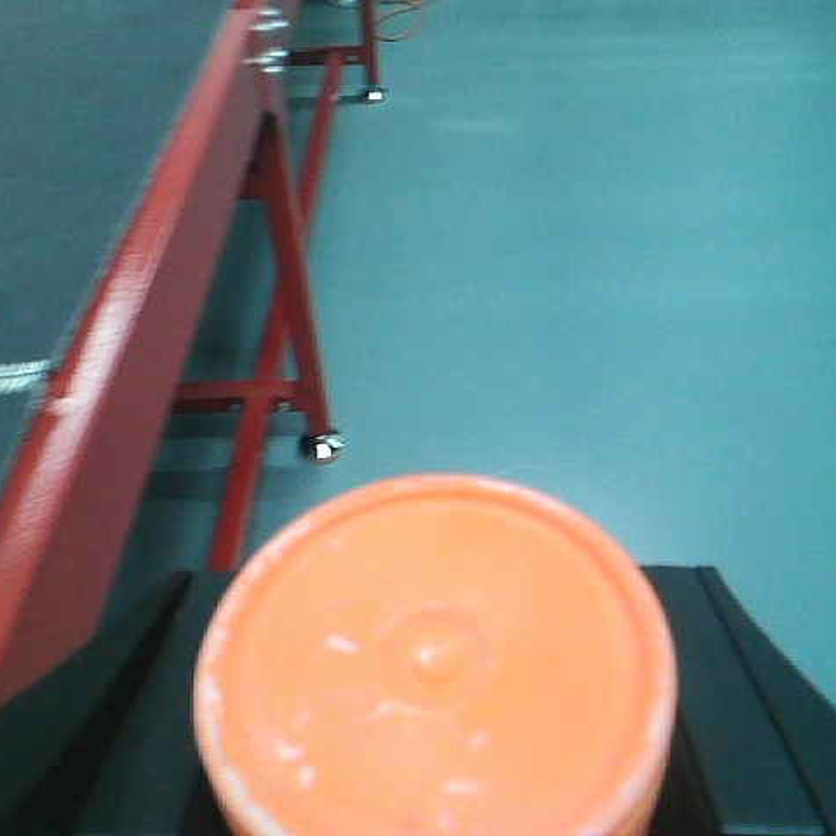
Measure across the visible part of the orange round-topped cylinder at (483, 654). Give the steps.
Real size ≈ 4.9 cm
Edge pixels: (199, 654), (674, 654)
Size in the image = 674 - 199 = 475 px
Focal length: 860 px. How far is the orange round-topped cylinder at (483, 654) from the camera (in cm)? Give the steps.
Depth = focal length × real size / size in the image = 860 × 4.9 / 475 = 8.9 cm
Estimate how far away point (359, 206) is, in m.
2.129
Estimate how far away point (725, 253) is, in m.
1.921
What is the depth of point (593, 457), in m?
1.495
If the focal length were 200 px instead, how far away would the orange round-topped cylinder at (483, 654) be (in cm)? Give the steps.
Depth = focal length × real size / size in the image = 200 × 4.9 / 475 = 2.1 cm
